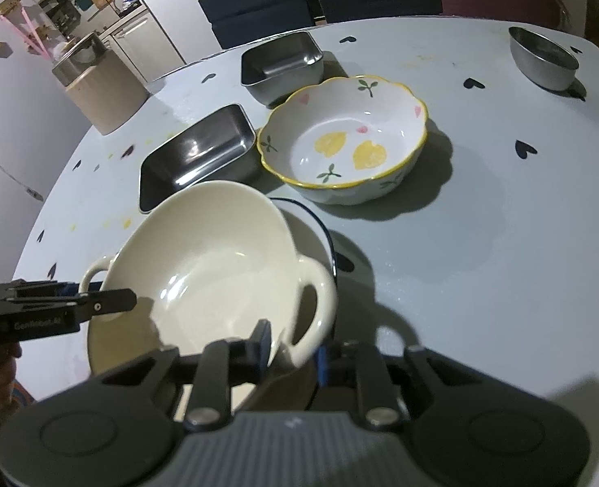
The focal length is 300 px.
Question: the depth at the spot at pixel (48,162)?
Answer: Roughly 766 mm from the viewpoint.

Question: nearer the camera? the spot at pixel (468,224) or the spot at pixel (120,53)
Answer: Should be the spot at pixel (468,224).

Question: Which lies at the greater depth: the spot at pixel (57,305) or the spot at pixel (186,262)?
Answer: The spot at pixel (186,262) sits farther back.

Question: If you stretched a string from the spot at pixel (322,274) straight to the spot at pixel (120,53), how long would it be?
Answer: Close to 2746 mm.

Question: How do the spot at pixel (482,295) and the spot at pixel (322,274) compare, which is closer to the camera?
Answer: The closer one is the spot at pixel (322,274).

